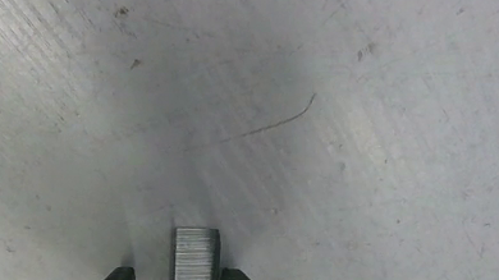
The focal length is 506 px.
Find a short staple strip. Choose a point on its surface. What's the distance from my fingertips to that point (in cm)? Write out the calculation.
Where the fingertips would meet: at (176, 278), depth: about 14.9 cm
Short staple strip: at (195, 257), depth: about 14.6 cm
Forward = object depth - fingertip depth = 14.6 - 14.9 = -0.3 cm
Right of the fingertips: about 0.5 cm
Down from the fingertips: about -0.6 cm
Total distance = sqrt(forward^2 + right^2 + down^2) = sqrt((-0.3)^2 + 0.5^2 + (-0.6)^2) = 0.8 cm
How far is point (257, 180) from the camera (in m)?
0.133
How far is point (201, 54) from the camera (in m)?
0.115
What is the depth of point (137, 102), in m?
0.121
